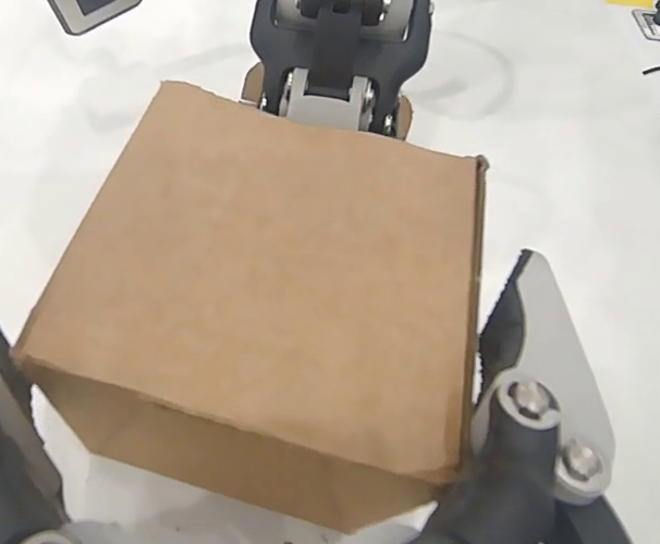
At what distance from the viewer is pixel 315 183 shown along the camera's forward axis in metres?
0.12

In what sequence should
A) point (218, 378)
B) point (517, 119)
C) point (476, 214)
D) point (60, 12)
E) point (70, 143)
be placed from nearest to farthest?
point (218, 378)
point (476, 214)
point (60, 12)
point (70, 143)
point (517, 119)

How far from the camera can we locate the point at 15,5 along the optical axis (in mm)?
250

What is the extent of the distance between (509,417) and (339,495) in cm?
4.7

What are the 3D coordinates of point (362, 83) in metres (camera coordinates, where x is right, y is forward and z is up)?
(0.009, 0.137, 0.050)

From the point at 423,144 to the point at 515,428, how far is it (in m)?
0.18

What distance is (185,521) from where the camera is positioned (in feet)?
0.49

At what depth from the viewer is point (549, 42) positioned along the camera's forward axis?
0.30 metres

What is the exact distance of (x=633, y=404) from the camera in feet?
0.64

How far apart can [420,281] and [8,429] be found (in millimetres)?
78

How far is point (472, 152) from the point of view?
247 mm

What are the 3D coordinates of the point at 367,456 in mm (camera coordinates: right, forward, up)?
(6, 91, -31)

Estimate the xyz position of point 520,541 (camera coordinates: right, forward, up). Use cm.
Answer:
(2.4, 7.2, -3.4)

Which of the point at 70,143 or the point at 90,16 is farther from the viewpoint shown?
the point at 70,143

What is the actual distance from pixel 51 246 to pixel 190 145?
10.1cm

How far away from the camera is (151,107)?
121mm

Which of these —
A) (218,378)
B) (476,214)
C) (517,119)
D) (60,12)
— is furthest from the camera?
(517,119)

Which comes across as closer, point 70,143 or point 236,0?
point 70,143

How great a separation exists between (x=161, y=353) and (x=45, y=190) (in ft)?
0.47

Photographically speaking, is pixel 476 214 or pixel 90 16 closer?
pixel 476 214

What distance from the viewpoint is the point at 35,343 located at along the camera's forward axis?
3.41 inches

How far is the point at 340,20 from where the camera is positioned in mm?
127

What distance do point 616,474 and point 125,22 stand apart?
289 millimetres
